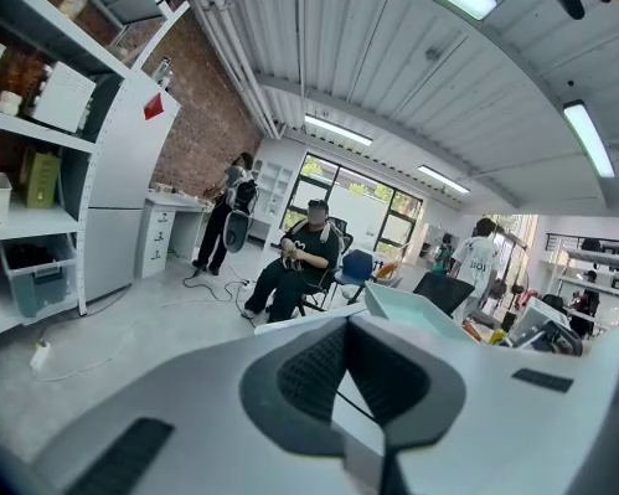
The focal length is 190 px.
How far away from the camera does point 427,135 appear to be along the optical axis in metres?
2.249

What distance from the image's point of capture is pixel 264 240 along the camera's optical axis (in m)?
4.289

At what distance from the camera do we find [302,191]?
13.957ft

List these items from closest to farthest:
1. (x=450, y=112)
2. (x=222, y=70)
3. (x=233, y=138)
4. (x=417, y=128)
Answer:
(x=450, y=112)
(x=222, y=70)
(x=417, y=128)
(x=233, y=138)

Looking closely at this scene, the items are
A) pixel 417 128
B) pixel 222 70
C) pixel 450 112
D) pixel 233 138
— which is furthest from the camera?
pixel 233 138

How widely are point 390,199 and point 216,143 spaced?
3.788 metres

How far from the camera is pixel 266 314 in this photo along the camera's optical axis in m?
1.821

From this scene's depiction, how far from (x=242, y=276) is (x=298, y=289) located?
1.197 m

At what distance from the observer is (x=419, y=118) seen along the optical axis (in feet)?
6.449

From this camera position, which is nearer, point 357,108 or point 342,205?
point 357,108

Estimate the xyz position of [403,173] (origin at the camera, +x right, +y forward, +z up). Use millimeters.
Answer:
(2282, 3970, 1827)

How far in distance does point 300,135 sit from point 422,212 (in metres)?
3.462

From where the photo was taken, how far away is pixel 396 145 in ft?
9.769

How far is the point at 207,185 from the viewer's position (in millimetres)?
2867

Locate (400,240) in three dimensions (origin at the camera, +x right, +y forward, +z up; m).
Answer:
(2.143, 4.105, 0.151)

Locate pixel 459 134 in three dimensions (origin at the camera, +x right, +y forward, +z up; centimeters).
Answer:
(208.5, 182.9, 159.6)

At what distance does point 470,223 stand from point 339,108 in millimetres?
4316

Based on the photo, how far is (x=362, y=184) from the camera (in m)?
4.151

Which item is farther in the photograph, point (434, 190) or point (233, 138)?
point (434, 190)

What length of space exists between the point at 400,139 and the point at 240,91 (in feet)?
8.699

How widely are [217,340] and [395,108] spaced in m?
3.304

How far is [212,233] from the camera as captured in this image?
2.117 m
